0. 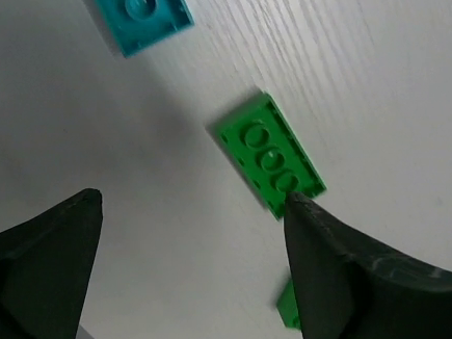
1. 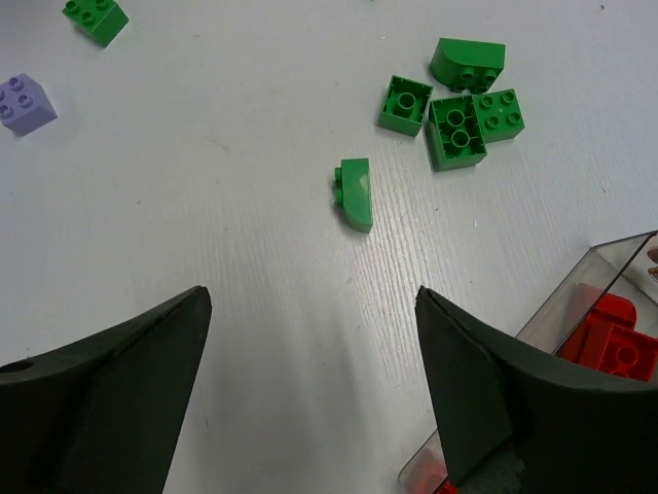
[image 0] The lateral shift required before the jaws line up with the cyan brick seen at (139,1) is 0.022 m to the left.
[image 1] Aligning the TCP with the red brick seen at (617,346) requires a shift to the right.
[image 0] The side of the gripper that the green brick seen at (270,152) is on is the right.
